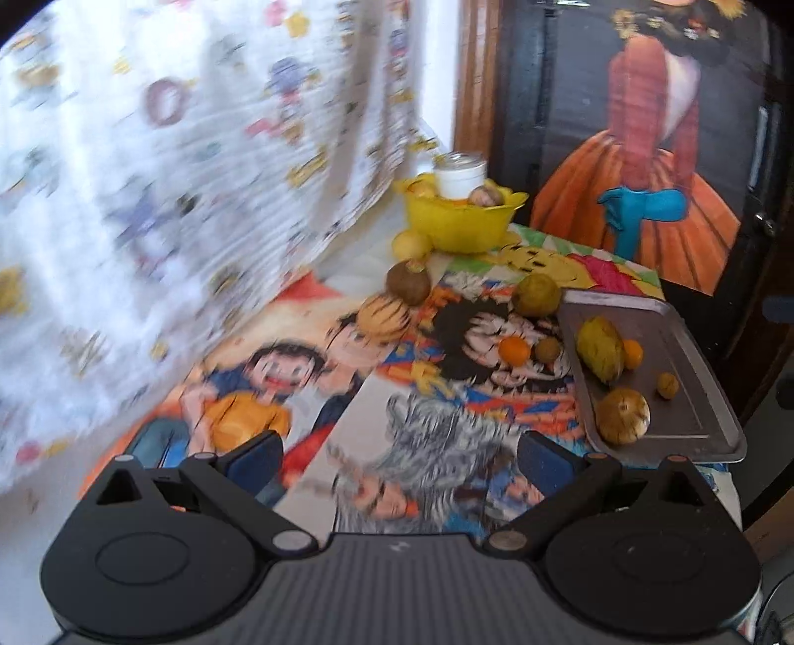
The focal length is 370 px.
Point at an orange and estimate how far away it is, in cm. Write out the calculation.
Location: (514, 350)
Edge pixels: (501, 339), (526, 361)
Span in the image = sqrt((526 - 501)^2 + (361 - 339)^2) = 33 px
True span: about 3.4 cm
Depth = focal length * true span / span in the image = 370 * 3.4 / 33 = 38.1 cm
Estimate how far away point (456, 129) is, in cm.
61.6
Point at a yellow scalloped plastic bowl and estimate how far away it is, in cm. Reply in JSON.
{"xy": [456, 227], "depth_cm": 52.5}
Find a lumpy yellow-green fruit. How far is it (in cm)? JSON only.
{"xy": [599, 343], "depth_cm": 33.6}
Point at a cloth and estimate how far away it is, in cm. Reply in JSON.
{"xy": [186, 151], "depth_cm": 19.1}
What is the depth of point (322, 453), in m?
0.264
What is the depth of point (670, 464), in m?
0.076
